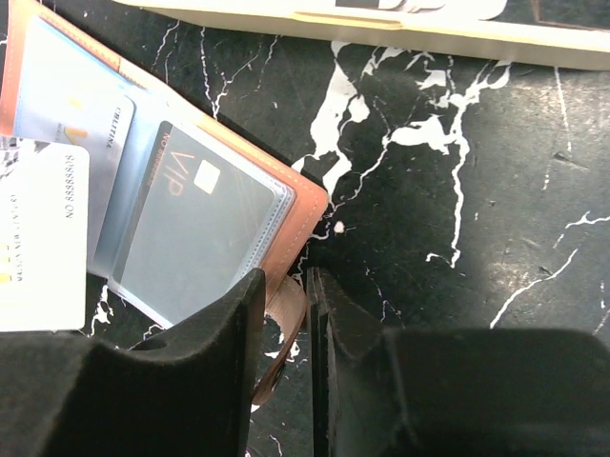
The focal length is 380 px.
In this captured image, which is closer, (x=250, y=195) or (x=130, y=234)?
(x=250, y=195)

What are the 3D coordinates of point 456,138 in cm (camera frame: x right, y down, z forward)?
(4.9, -3.0, 12.0)

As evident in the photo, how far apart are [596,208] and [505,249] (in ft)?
0.092

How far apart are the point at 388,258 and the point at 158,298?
0.105 metres

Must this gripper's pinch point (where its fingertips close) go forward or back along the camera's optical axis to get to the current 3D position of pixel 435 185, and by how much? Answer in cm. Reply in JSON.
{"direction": "back", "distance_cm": 2.2}

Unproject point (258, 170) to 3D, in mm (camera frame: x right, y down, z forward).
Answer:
(-17, -22, 137)

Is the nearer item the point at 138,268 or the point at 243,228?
the point at 243,228

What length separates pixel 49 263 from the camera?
5.52 inches

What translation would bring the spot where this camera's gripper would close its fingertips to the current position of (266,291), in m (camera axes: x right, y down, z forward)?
(-0.008, 0.008, 0.003)

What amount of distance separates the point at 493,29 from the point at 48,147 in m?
0.130

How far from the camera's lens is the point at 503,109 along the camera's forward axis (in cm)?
11.3

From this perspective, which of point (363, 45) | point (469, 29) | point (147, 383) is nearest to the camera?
point (147, 383)

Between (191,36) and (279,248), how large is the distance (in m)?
0.087

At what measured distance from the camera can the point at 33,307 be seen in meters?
0.146

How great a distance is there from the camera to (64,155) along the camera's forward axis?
124 mm

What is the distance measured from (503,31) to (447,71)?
0.143ft

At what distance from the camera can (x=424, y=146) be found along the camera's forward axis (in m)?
0.124

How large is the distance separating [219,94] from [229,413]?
11.4 centimetres

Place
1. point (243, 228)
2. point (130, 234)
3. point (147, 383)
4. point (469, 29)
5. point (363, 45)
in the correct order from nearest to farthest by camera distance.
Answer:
point (147, 383)
point (469, 29)
point (363, 45)
point (243, 228)
point (130, 234)

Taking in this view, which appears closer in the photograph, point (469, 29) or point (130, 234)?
point (469, 29)

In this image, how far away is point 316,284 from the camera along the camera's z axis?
0.120m

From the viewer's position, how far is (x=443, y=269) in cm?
13.5

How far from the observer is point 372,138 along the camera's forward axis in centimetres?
12.9

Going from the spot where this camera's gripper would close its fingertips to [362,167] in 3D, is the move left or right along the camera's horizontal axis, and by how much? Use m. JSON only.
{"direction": "right", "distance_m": 0.028}

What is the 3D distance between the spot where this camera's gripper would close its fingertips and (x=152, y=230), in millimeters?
61

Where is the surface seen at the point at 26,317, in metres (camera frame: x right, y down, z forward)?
(-0.110, 0.034, 0.147)

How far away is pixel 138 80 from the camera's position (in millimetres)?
147
